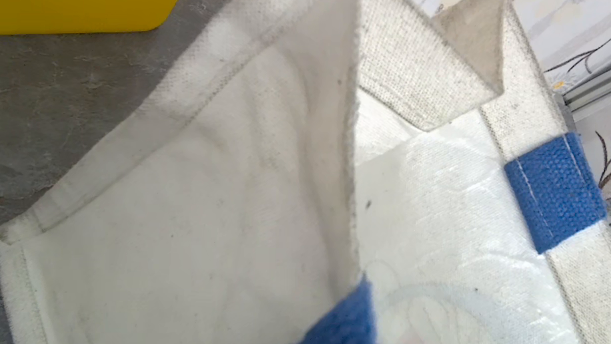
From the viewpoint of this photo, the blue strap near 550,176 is 201 millimetres away.
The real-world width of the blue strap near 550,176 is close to 36 millimetres.
